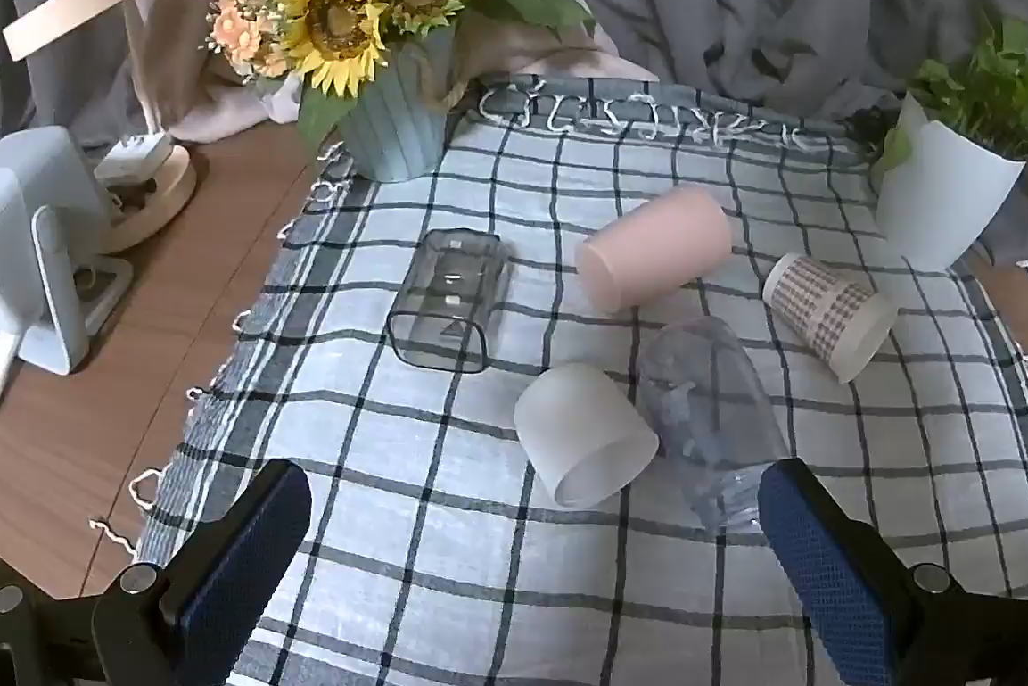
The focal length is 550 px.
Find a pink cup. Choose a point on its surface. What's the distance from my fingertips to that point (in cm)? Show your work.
Where the fingertips would meet: pixel (532, 450), depth ~ 13.1 cm
Pink cup: pixel (666, 243), depth ~ 39.1 cm
Ahead = object depth - fingertip depth = 39.1 - 13.1 = 26.0 cm
Right of the fingertips ~ 9.7 cm
Down from the fingertips ~ -8.1 cm
Straight-line distance = sqrt(ahead**2 + right**2 + down**2) = sqrt(26.0**2 + 9.7**2 + (-8.1)**2) = 28.9 cm
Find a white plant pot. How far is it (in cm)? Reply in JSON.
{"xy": [939, 199], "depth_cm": 40.3}
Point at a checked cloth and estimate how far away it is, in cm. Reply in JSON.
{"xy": [448, 617], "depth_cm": 26.7}
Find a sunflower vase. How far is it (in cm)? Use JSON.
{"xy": [394, 135], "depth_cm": 48.6}
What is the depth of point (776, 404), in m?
0.360
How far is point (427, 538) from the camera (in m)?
0.300
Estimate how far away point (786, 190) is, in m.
0.536
